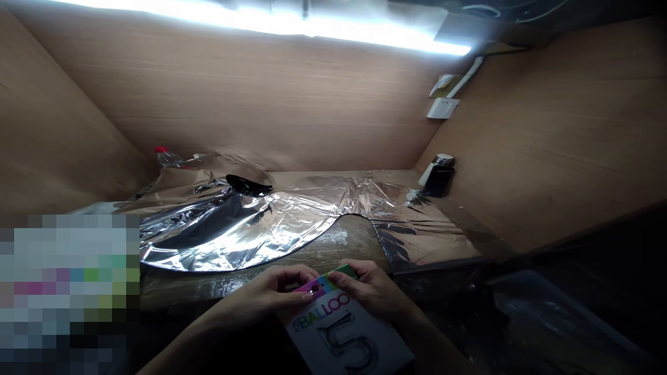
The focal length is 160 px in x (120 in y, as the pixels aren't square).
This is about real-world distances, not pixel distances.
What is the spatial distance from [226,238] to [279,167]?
17.33 inches

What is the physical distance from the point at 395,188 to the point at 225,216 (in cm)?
63.8

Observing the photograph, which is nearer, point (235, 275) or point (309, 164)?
point (235, 275)

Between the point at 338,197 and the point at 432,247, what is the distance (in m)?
0.354

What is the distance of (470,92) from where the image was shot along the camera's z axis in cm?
56.8

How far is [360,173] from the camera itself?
0.805 meters

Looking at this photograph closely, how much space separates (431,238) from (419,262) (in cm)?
10.9

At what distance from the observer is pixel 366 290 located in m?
0.239

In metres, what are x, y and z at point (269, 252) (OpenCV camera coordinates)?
(-0.173, 0.221, 0.414)

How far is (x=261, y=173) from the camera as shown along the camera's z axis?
718mm

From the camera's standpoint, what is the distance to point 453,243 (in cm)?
48.0

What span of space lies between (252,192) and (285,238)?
0.870 feet

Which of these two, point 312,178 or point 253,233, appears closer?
point 253,233

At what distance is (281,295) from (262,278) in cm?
4.2

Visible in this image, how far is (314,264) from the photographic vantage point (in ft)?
1.313

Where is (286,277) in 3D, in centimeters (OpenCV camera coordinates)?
(-8.2, 19.3, 26.1)

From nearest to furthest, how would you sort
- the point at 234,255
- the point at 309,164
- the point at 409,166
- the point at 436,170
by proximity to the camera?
the point at 234,255 → the point at 436,170 → the point at 309,164 → the point at 409,166

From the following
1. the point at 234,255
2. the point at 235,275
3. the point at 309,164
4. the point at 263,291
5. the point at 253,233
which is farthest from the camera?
the point at 309,164

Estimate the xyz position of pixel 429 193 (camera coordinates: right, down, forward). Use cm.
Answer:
(37.8, 4.1, 67.3)

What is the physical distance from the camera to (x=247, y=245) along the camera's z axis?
424 mm

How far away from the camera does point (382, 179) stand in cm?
77.1

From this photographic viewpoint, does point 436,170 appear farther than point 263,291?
Yes

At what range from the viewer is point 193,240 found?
1.340ft
